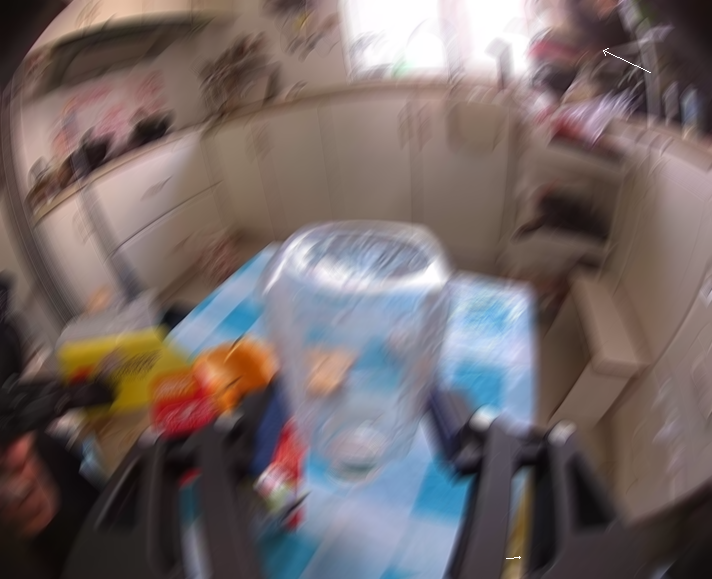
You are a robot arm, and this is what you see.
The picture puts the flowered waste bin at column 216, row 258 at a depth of 116.7 centimetres.
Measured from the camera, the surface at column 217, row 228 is 123.9 centimetres away.
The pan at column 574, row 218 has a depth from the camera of 65.5 centimetres.
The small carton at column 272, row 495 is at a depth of 14.6 centimetres.
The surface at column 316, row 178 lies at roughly 113.9 centimetres from the camera.
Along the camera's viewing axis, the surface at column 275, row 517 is 13.5 centimetres out.
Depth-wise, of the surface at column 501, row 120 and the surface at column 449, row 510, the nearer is the surface at column 449, row 510.
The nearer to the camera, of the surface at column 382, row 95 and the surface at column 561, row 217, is the surface at column 561, row 217.
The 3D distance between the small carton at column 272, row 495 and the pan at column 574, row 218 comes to 100.6 centimetres.
